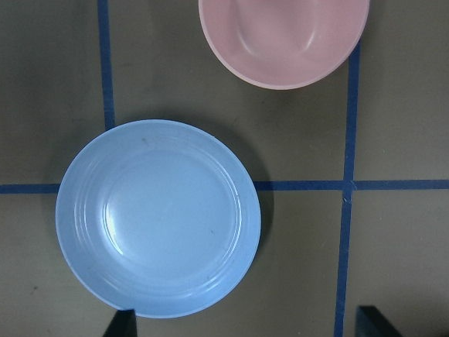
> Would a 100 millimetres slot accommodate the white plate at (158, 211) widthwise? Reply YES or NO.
NO
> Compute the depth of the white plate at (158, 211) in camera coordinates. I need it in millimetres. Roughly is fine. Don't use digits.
three hundred sixty-nine millimetres
